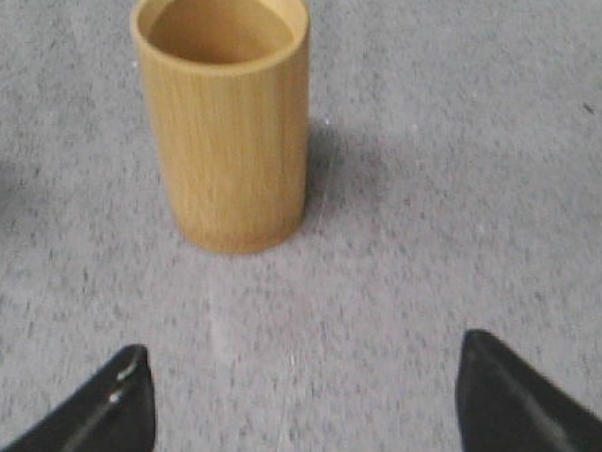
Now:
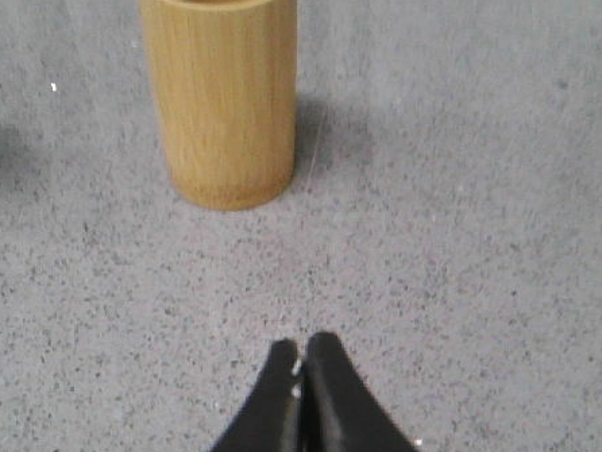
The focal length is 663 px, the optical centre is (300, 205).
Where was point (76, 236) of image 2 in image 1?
[75, 286]
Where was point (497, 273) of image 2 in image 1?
[521, 327]
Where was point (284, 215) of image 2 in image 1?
[294, 260]
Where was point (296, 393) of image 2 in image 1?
on the gripper
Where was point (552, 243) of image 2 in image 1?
[579, 292]
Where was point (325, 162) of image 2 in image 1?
[338, 199]
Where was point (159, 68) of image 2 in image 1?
[162, 117]
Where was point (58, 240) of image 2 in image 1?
[57, 291]
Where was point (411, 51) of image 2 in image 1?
[427, 70]
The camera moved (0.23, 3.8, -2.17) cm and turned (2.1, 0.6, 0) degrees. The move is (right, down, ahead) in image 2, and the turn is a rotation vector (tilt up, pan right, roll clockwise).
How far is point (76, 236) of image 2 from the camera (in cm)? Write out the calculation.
Same point in image 1: (75, 286)
Lens distortion: small
With the camera's turn undone = (75, 286) rotated by (-2.1, -0.6, 0) degrees = (66, 311)
Parallax in y = 311 - 236 = 75 px
Pixels from centre = 311 - 205 = 106 px
Depth = (focal length × move down - pixels from centre × move ahead) / parallax = (663 × 3.8 - 106 × (-2.17)) / 75 = (2519.4 - (-230.02)) / 75 = 2749.42 / 75 = 36.7 cm
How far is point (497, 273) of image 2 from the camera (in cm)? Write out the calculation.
Same point in image 1: (521, 327)
Lens distortion: small
With the camera's turn undone = (521, 327) rotated by (-2.1, -0.6, 0) degrees = (515, 352)
Parallax in y = 352 - 273 = 79 px
Pixels from centre = 352 - 205 = 147 px
Depth = (focal length × move down - pixels from centre × move ahead) / parallax = (663 × 3.8 - 147 × (-2.17)) / 79 = (2519.4 - (-318.99)) / 79 = 2838.39 / 79 = 35.9 cm
